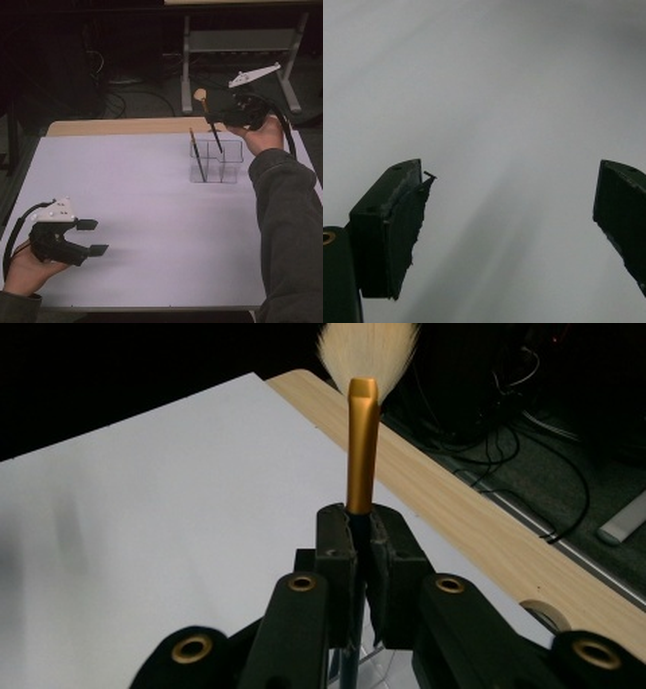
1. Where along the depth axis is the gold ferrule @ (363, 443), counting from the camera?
3.4 inches.
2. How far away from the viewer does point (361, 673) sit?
10.1 inches.
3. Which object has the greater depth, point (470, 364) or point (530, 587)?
Point (470, 364).
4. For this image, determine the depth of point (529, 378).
52.6 inches.
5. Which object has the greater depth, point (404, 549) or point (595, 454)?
Point (595, 454).
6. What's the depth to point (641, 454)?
50.7 inches.
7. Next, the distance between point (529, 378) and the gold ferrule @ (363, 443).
62.3 inches.
